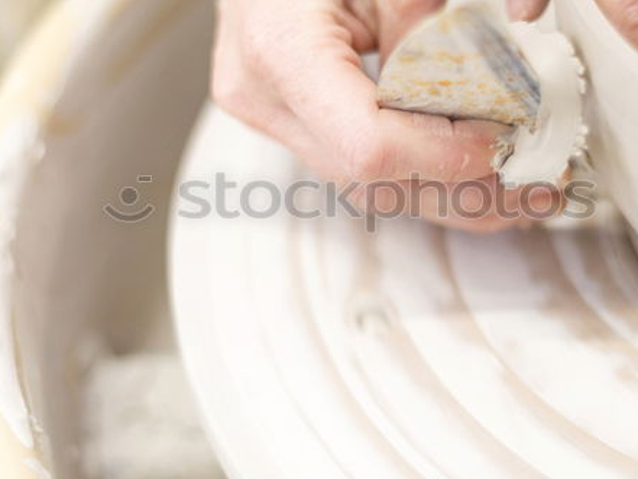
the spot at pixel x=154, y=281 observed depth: 76.3 cm.
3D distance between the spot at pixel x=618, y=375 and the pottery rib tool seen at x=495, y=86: 9.7 cm.
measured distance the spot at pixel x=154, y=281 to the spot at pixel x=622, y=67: 30.0 cm.
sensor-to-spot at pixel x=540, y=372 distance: 57.2 cm.
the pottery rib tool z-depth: 55.0 cm.
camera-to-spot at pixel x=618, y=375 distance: 57.1 cm.
